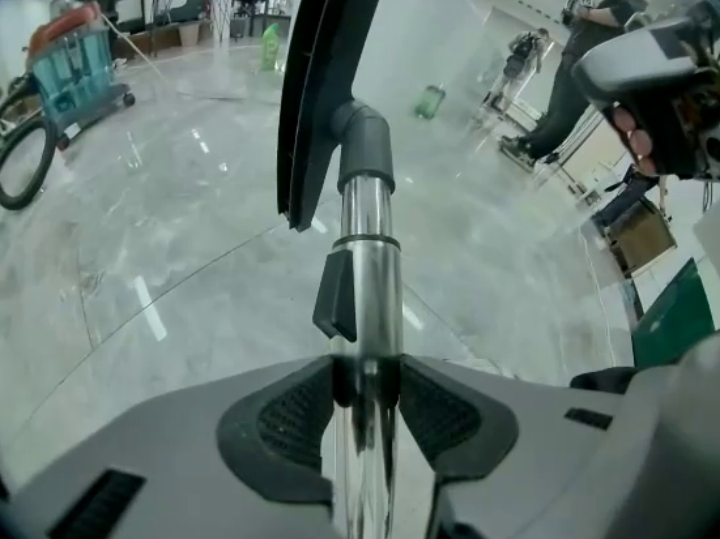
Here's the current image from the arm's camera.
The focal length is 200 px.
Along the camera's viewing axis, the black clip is 0.098 meters out.
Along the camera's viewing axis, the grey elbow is 0.112 meters out.
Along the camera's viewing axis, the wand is 0.103 meters out.
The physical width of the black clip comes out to 0.019 meters.
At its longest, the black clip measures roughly 0.044 meters.
